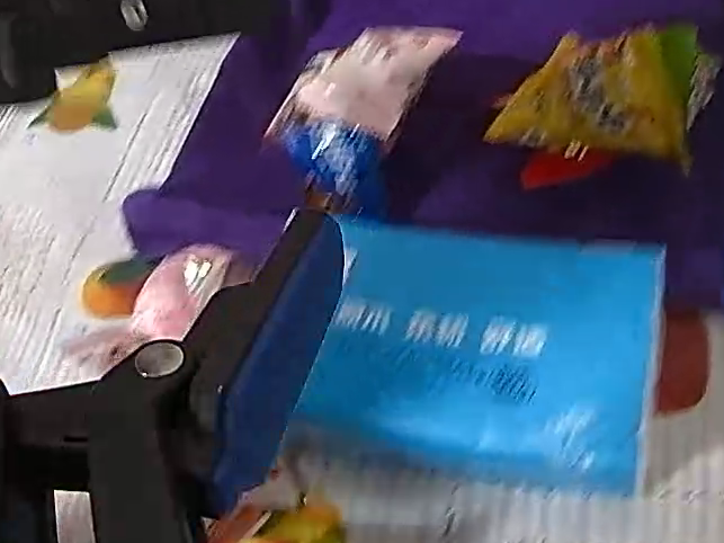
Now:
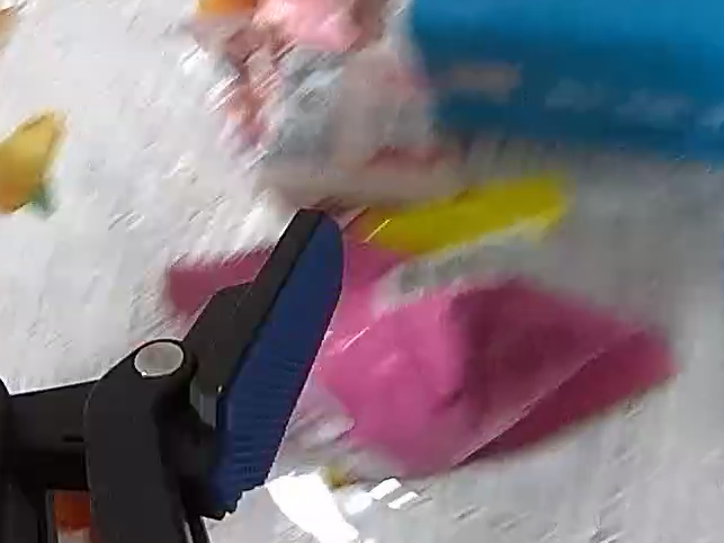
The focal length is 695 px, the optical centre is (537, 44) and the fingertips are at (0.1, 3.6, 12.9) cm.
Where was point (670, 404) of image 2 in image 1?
out of view
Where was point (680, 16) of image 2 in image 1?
[439, 412]
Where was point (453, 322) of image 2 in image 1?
out of view
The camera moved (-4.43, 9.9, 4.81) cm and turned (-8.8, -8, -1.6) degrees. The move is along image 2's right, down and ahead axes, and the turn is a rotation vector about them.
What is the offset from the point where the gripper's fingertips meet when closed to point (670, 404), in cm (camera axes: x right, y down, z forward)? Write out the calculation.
In image 1: out of view, so can't triangulate
Depth ≈ 17.3 cm
Right of the camera ≈ 3.7 cm
Down from the camera ≈ 10.1 cm
Offset = (right, down, depth) - fingertips = (3.7, 10.1, 17.3) - (0.1, 3.6, 12.9) = (3.6, 6.5, 4.4) cm
Would closing now pinch that exact spot? no
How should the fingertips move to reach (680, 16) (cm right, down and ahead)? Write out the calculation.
In image 1: (439, 412)
Lens distortion: too large to triangulate
Depth ≈ 18.2 cm
Right of the camera = (x - centre x) × depth / focal length = (680 - 537) × 18.2 / 695 = 3.7 cm
Down from the camera = (y - centre y) × depth / focal length = (16 - 44) × 18.2 / 695 = -0.7 cm
Offset = (right, down, depth) - fingertips = (3.7, -0.7, 18.2) - (0.1, 3.6, 12.9) = (3.6, -4.3, 5.3) cm
Would closing now pinch that exact spot? no
